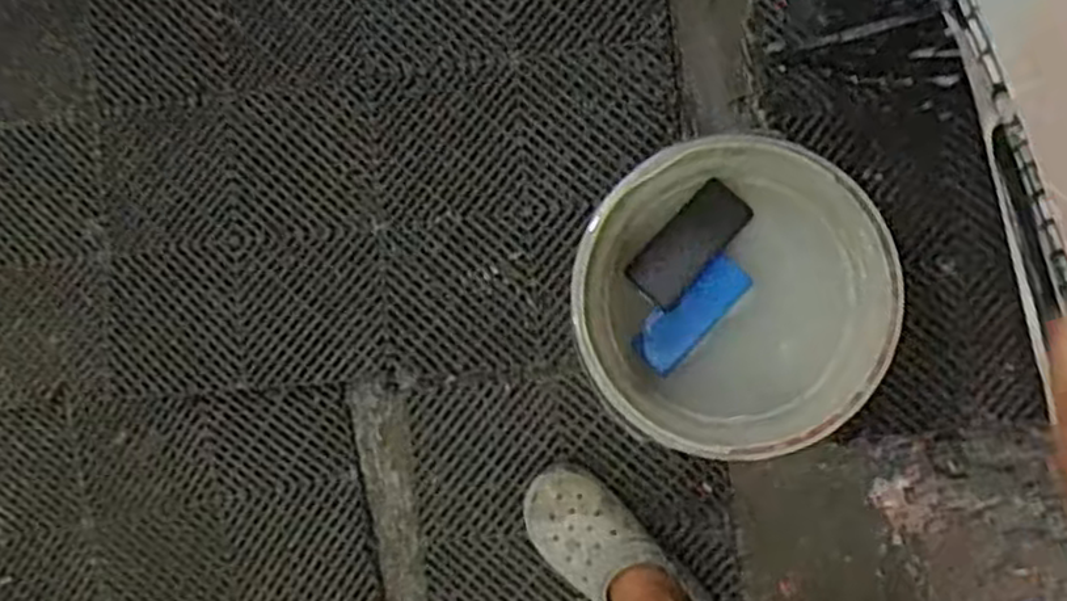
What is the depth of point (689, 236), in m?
1.024
